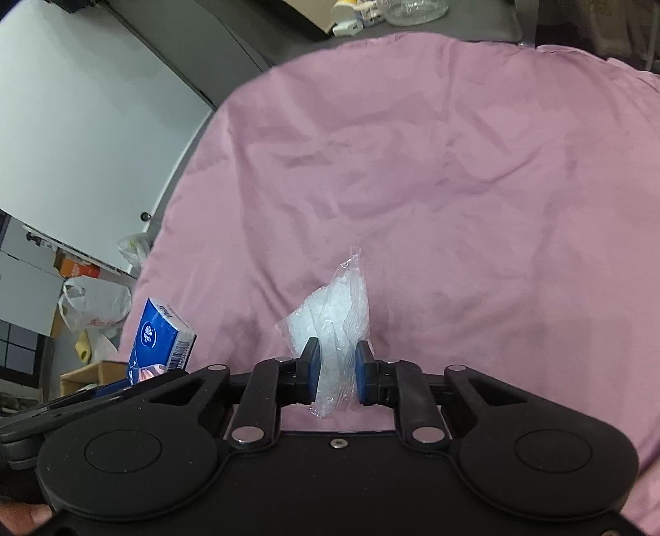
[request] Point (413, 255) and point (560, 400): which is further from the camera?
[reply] Point (413, 255).
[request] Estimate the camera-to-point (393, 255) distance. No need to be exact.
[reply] 9 in.
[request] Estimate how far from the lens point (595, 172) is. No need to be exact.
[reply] 6 in.
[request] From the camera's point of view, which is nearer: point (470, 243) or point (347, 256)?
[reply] Point (470, 243).
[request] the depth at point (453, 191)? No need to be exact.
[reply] 9 in.
